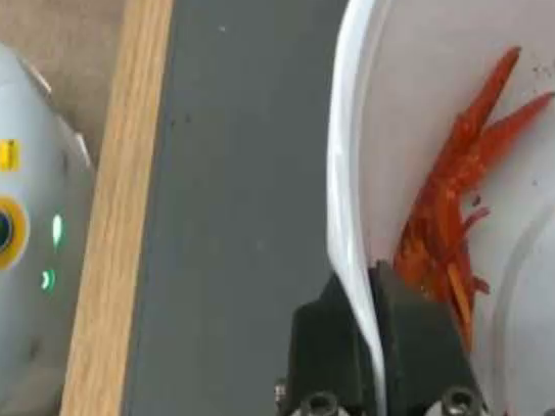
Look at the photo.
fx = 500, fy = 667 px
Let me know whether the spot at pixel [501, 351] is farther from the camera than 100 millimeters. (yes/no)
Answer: Yes
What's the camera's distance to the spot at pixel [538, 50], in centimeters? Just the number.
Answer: 16.6
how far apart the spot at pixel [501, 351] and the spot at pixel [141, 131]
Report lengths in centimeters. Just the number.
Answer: 15.4
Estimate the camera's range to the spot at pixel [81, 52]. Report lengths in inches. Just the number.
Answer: 43.9
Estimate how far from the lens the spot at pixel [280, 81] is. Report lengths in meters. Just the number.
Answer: 0.211
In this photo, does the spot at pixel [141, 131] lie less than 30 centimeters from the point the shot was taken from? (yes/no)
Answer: Yes
